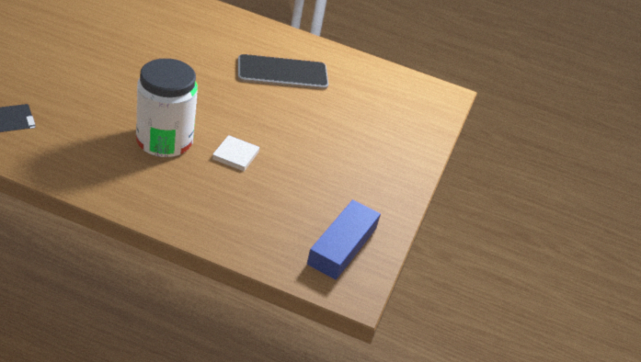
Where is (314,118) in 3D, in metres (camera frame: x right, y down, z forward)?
(-0.010, -0.094, 1.243)

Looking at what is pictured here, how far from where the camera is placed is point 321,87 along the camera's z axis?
1299mm

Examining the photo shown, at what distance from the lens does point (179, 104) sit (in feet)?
3.490

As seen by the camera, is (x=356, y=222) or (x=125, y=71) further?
(x=125, y=71)

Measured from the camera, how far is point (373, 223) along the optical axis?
1.058 m

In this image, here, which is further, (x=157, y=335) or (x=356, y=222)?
(x=157, y=335)

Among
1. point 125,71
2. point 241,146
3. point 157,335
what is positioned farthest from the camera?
point 157,335

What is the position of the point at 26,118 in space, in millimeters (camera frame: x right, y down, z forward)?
(-403, -86, 1136)

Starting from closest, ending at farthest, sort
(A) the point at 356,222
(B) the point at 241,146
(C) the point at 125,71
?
(A) the point at 356,222
(B) the point at 241,146
(C) the point at 125,71

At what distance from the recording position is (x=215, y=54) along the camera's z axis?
1.327 m

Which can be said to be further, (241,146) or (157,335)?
(157,335)

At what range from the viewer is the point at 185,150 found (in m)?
1.128

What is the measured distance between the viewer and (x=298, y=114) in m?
1.245

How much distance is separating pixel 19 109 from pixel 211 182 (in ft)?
0.954

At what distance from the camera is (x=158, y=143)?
1.100 m

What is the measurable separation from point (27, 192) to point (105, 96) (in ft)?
0.700

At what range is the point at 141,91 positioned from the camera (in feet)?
3.490

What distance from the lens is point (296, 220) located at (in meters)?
1.076

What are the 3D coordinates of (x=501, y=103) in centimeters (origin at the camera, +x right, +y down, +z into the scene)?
(58.0, -24.9, 261.6)

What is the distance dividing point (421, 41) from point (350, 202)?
1840 millimetres

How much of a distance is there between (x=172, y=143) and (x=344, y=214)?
25.1 centimetres

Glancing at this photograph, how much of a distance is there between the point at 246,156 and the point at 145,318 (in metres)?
0.762

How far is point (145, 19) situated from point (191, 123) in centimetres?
34.2
